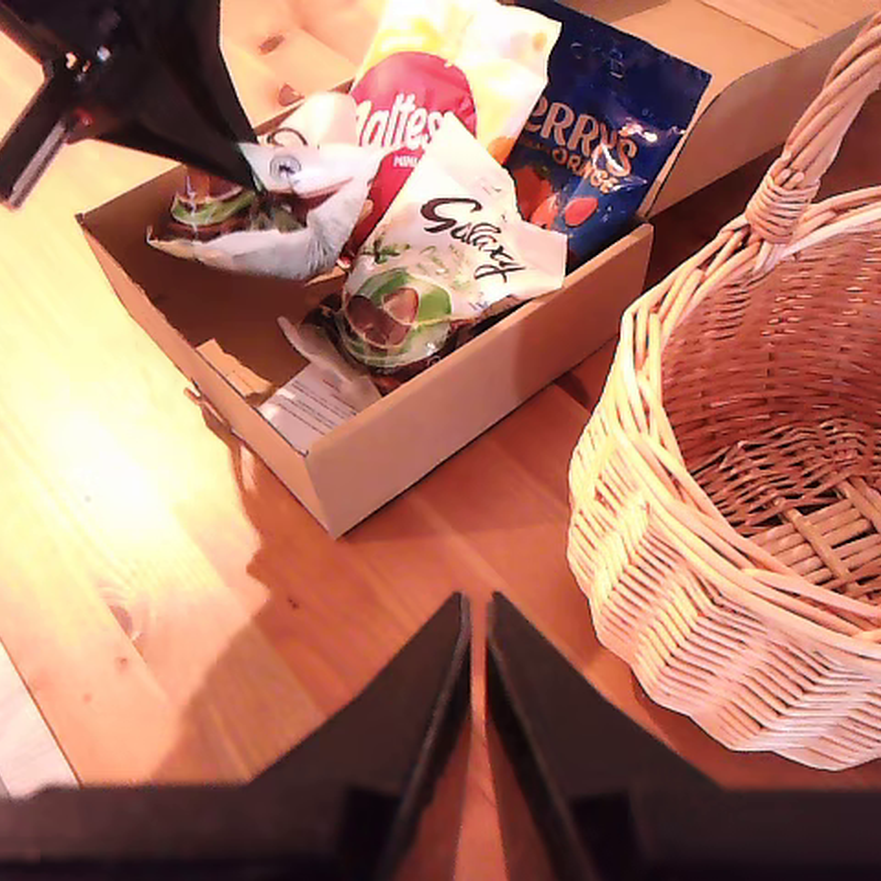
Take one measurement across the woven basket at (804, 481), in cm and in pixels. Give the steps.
Real span ≈ 21.5 cm
Edges: (803, 114), (803, 762)
Span in pixels = 762 - 114 = 648 px
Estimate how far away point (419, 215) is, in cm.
41.2
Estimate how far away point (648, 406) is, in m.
0.260
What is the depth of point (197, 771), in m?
0.322
